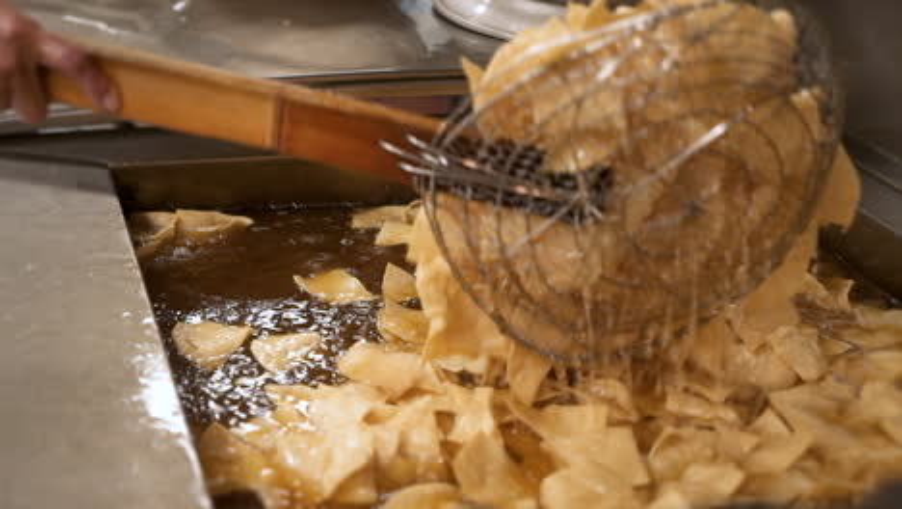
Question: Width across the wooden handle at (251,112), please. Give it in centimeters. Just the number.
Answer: 4.2

